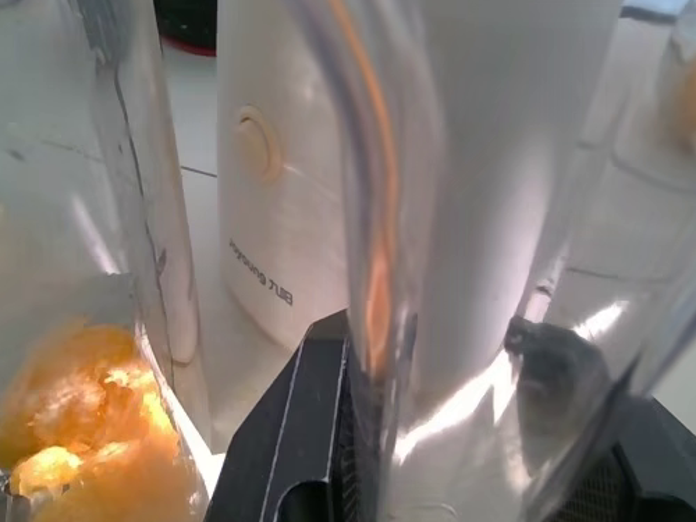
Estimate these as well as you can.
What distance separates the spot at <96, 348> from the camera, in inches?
5.0in
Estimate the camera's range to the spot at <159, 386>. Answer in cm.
12.3cm
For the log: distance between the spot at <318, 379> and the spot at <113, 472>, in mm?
67mm
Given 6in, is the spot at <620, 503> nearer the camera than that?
yes
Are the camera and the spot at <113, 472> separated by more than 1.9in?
yes
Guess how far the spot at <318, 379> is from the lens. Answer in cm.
7.0cm
